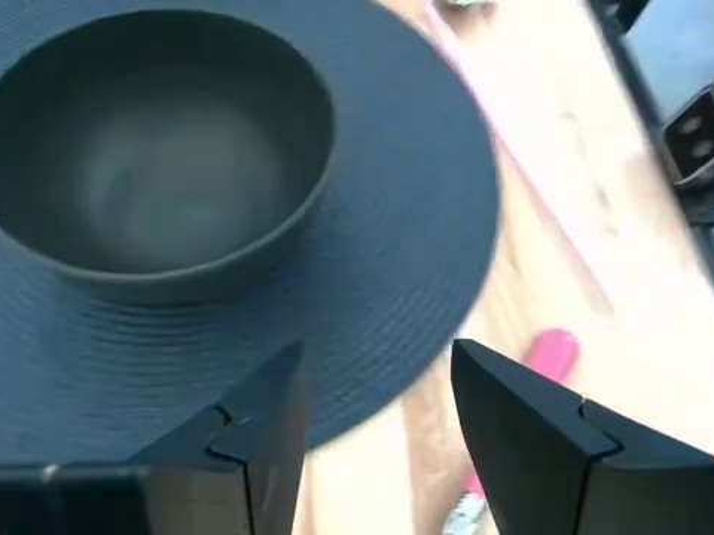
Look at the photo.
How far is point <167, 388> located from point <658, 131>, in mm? 339 millimeters
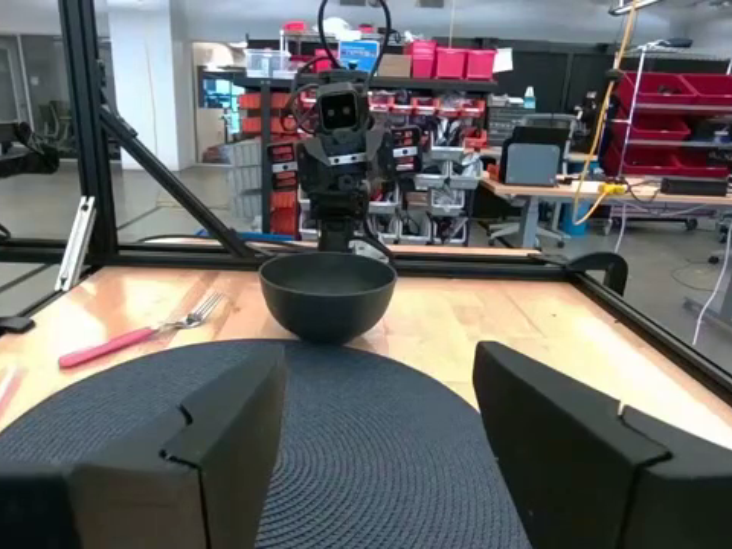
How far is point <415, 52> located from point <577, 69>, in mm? 3055 millimeters
